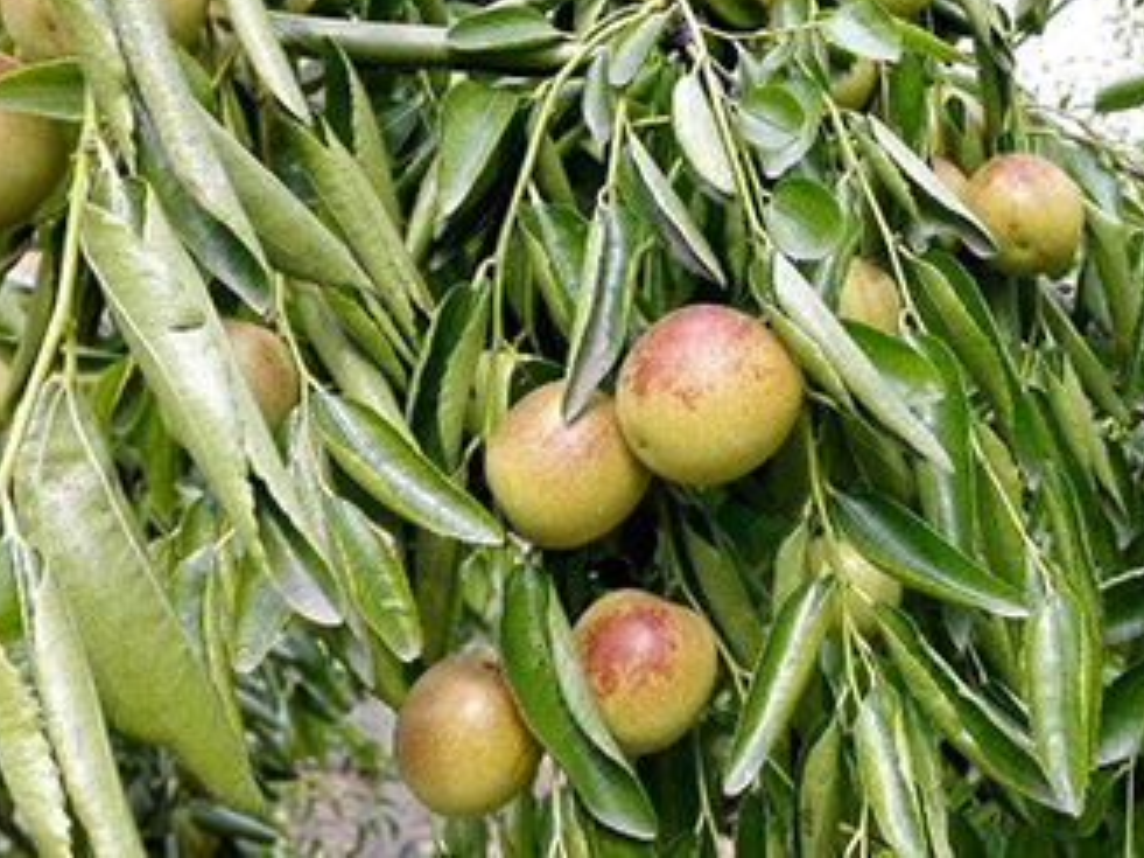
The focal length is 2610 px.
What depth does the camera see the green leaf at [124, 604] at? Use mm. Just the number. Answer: 449
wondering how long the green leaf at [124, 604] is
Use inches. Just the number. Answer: 3.1
